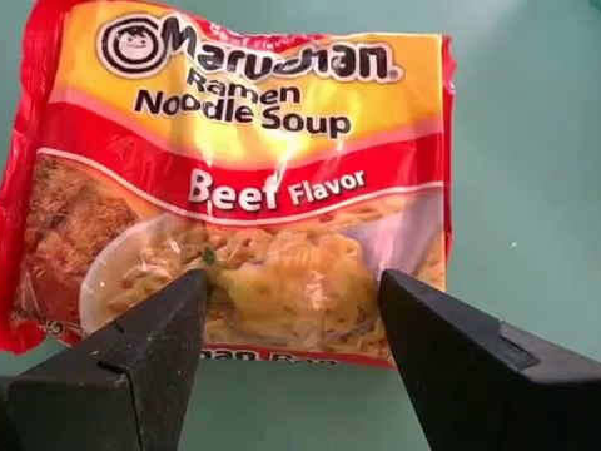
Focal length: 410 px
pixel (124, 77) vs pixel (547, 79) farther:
Pixel (547, 79).
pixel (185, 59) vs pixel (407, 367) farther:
Pixel (185, 59).
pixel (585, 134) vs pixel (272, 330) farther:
Pixel (585, 134).
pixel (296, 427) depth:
12cm.
